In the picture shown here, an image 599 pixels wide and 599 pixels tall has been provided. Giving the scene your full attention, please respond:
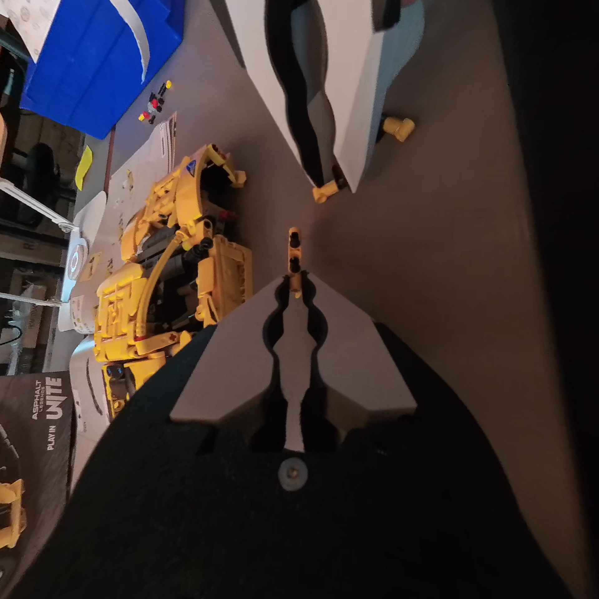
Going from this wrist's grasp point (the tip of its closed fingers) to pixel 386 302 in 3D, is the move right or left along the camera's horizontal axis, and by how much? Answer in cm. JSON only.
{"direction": "right", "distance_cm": 4.6}

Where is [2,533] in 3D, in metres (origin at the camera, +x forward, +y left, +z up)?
(0.282, 0.333, -0.262)

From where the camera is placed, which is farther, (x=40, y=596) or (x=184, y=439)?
(x=184, y=439)

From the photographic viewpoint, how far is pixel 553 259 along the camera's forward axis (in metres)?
0.093

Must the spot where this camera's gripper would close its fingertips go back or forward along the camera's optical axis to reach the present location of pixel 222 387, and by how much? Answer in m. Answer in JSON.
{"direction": "back", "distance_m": 0.082}

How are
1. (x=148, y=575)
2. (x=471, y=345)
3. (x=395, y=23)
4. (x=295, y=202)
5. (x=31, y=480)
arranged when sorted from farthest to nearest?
(x=31, y=480) → (x=295, y=202) → (x=471, y=345) → (x=395, y=23) → (x=148, y=575)

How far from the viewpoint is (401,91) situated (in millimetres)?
145

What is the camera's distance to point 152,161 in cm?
32.7

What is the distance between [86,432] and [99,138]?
1.631ft

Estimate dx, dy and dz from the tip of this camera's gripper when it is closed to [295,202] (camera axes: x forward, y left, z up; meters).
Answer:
(0.027, 0.003, 0.055)

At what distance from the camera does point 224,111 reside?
0.248 m

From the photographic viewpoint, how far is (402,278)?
13.1cm

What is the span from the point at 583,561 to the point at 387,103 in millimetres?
218

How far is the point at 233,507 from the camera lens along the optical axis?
0.045 metres

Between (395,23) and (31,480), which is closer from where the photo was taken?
(395,23)

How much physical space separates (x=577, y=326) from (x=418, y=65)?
15.3 centimetres

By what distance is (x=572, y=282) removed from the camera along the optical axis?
8.7cm

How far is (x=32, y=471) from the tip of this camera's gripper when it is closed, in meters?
0.433

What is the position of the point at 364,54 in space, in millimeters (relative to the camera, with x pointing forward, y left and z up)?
(88, -23, 86)

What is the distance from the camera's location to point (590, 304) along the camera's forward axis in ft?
0.272

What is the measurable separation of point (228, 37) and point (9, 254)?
342.9 centimetres

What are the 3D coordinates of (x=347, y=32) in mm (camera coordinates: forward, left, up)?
(87, -17, 92)

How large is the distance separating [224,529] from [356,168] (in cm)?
14.0

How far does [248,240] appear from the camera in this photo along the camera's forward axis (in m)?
0.203

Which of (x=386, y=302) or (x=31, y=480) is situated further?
(x=31, y=480)

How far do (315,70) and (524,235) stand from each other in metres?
0.130

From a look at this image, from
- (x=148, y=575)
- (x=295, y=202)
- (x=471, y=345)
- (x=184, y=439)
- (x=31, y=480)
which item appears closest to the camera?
(x=148, y=575)
